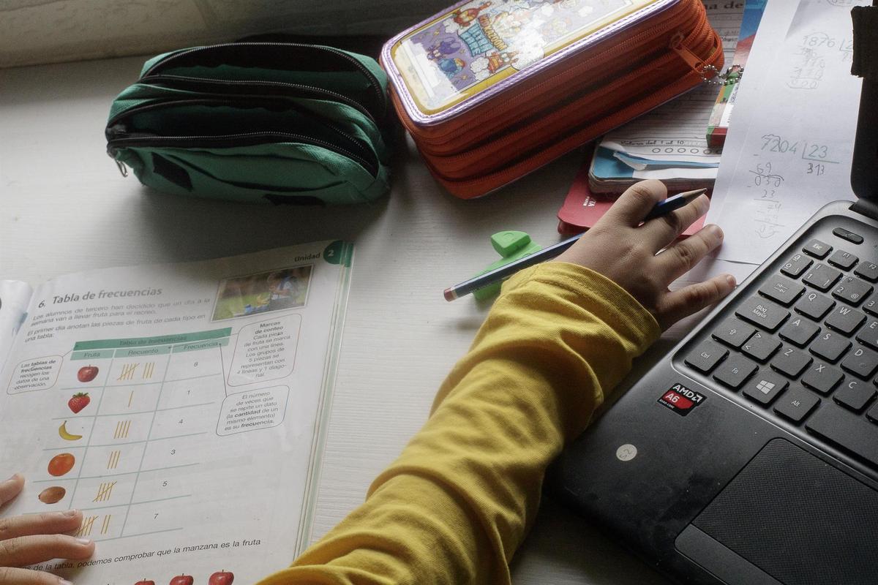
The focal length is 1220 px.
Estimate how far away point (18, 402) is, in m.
0.766
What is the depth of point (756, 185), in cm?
75.0
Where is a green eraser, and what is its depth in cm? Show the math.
Pixel: (508, 254)
Endpoints: (477, 299), (523, 232)
Span in pixels = sqrt((523 - 477)^2 + (299 - 232)^2) = 81 px
Physical span: about 5.1 cm
Distance from the camera = focal length * physical span / span in pixels = 1220 * 5.1 / 81 = 76.8 cm
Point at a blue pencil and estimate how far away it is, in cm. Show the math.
Pixel: (556, 249)
Endpoints: (445, 296), (703, 191)
Span in pixels = sqrt((703 - 445)^2 + (296 - 191)^2) = 279 px
Physical span: about 17.0 cm
Distance from the camera = focal length * physical span / span in pixels = 1220 * 17.0 / 279 = 74.3 cm
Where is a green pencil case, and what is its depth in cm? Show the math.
Pixel: (255, 123)
Endpoints: (108, 121), (387, 131)
Span in pixels = sqrt((387 - 108)^2 + (131 - 121)^2) = 279 px
Physical span: about 19.5 cm
Distance from the camera = focal length * physical span / span in pixels = 1220 * 19.5 / 279 = 85.3 cm
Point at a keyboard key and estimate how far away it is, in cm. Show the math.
Pixel: (762, 313)
Endpoints: (738, 307), (786, 318)
Span in pixels = sqrt((786 - 738)^2 + (318 - 307)^2) = 49 px
Physical span: about 2.6 cm
Distance from the camera = focal length * physical span / span in pixels = 1220 * 2.6 / 49 = 64.7 cm
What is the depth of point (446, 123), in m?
0.793
